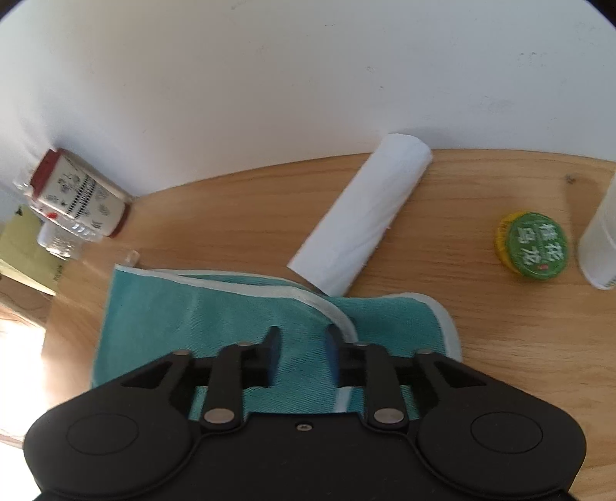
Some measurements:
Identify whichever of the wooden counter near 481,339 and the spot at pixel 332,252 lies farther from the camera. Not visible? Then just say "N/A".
spot at pixel 332,252
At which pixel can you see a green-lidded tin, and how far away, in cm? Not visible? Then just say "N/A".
535,244, 11.4 cm
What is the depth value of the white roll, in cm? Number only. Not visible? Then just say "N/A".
17.2
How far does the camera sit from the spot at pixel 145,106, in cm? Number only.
21.6
